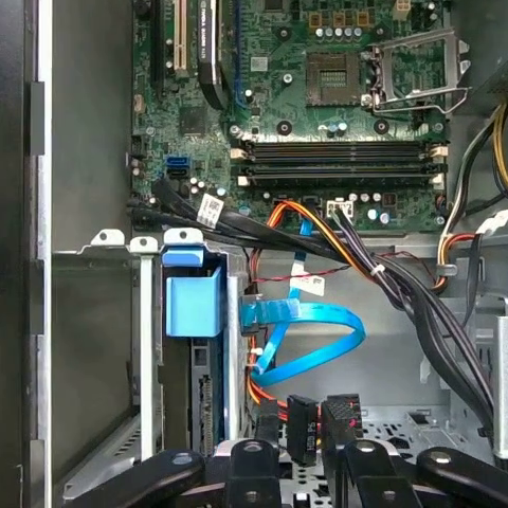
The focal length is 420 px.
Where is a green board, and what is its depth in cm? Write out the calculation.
Position in the image: (280, 44)
Opposite edges: (133, 116), (442, 116)
Apparent size = 442 - 133 = 309 px
Physical size ~ 24.0 cm
Depth = focal length * physical size / apparent size = 420 * 24.0 / 309 = 32.6 cm
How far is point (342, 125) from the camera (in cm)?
31.6
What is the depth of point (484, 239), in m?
0.25
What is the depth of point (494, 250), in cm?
24.5
